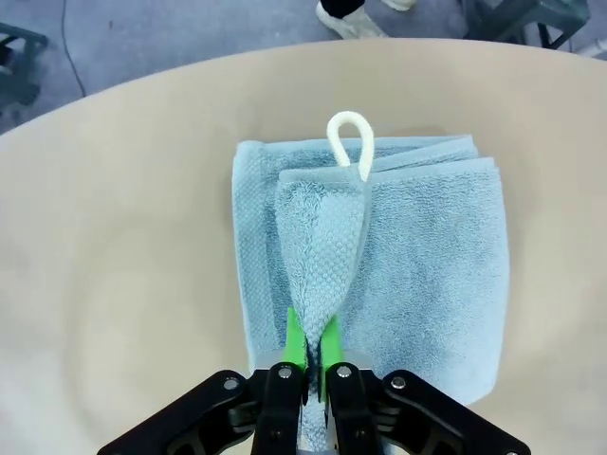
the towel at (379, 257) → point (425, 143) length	76 mm
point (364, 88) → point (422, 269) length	117 mm
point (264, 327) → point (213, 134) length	124 mm
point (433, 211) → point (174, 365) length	204 mm
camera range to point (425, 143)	198 mm
